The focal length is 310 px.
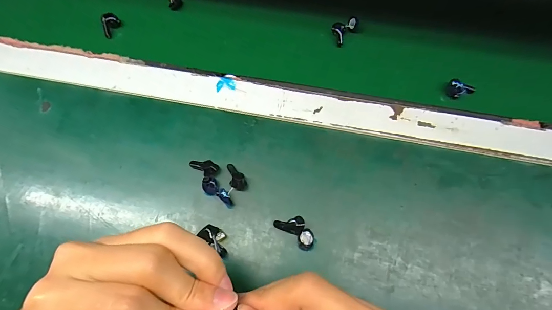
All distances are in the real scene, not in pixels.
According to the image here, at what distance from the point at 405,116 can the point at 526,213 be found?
5.57 inches

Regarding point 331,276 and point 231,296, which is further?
point 331,276

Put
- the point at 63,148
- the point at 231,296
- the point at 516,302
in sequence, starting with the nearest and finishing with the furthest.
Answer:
1. the point at 231,296
2. the point at 516,302
3. the point at 63,148

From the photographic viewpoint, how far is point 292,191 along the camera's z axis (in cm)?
30.8

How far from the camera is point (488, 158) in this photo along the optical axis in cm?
31.6

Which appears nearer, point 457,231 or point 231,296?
point 231,296

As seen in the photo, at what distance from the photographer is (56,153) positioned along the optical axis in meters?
0.33

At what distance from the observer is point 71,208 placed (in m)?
0.31

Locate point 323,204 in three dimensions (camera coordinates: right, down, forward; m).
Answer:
(0.046, 0.048, 0.303)

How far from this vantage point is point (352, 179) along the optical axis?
0.31 m

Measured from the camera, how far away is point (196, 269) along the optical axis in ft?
0.54

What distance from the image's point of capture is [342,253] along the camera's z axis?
28.8cm

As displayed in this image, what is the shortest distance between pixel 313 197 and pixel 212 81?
0.575 feet

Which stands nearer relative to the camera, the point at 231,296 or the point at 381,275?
the point at 231,296

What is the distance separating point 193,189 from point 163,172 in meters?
0.04

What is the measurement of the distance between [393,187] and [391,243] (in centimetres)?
5.4

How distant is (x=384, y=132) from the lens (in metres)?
0.33

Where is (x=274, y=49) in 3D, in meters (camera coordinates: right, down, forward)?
(-0.002, -0.156, 0.458)

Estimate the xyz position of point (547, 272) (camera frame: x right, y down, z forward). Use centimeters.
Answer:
(24.3, 10.5, 27.6)

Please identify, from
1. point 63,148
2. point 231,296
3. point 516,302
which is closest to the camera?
point 231,296

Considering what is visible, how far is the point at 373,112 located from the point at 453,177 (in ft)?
0.34

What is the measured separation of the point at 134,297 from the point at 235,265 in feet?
0.51

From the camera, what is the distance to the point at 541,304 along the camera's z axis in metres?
0.27
